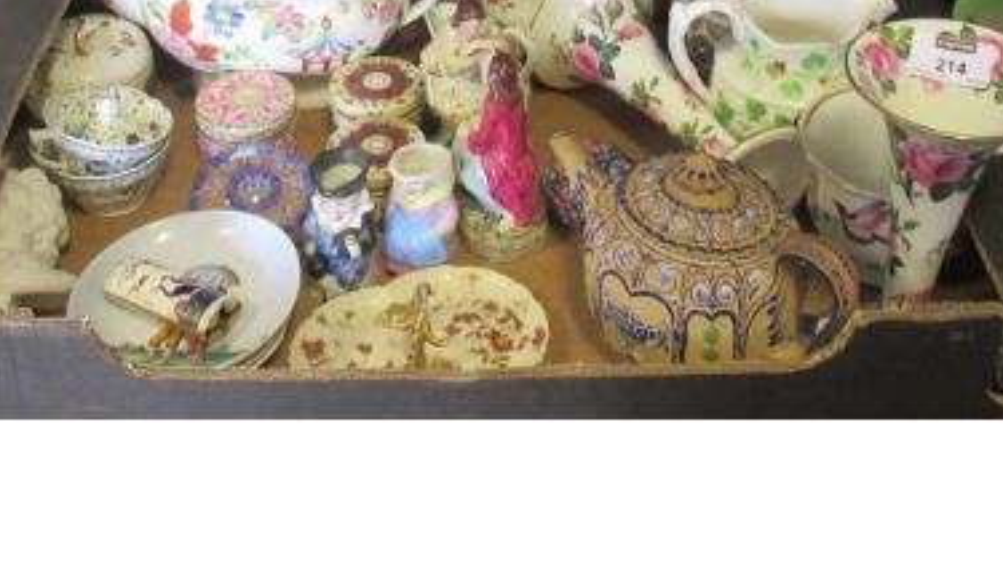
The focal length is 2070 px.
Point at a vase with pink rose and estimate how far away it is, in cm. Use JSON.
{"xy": [945, 126], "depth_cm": 115.3}
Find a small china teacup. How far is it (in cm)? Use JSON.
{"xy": [97, 183], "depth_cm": 127.7}
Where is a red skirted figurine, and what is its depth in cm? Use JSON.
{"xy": [501, 172], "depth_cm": 123.5}
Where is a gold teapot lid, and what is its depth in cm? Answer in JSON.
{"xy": [699, 207], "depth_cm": 113.1}
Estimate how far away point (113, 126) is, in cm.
130.4
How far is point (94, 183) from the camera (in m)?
1.277
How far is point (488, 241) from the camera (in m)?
1.254
